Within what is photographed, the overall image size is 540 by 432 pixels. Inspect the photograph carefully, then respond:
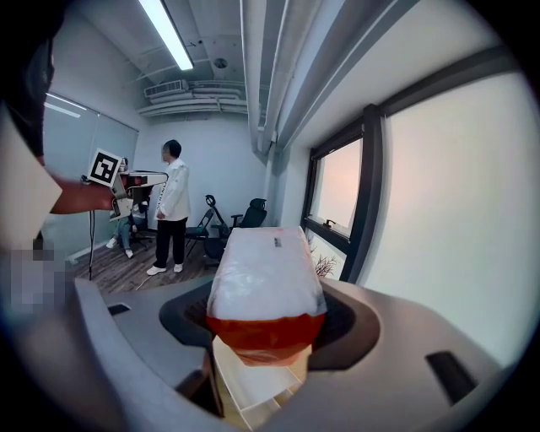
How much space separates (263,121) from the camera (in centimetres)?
208.8

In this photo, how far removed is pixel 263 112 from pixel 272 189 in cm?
149.2

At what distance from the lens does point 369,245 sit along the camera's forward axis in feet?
2.053

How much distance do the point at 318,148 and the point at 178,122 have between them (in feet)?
9.719

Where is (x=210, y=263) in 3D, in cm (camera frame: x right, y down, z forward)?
(-92.6, 75.4, 183.2)

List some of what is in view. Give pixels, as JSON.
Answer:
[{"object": "tissue pack", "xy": [265, 278]}, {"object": "open holder", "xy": [252, 384]}]

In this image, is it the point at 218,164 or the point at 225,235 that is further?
the point at 218,164

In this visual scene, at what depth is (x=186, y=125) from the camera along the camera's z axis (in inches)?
83.43

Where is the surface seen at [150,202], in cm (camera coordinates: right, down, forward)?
(-270.5, -29.1, 227.7)

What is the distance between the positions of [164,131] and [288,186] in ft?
10.066

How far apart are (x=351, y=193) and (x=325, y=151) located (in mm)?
539

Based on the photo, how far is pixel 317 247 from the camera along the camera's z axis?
4.248 ft

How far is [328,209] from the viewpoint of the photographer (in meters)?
1.167

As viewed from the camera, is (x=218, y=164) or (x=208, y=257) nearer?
(x=208, y=257)

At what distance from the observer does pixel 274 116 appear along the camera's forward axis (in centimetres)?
109.1

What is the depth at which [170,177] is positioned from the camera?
1.171 meters

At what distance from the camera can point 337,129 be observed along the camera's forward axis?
88.2 centimetres

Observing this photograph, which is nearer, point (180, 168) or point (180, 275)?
point (180, 168)
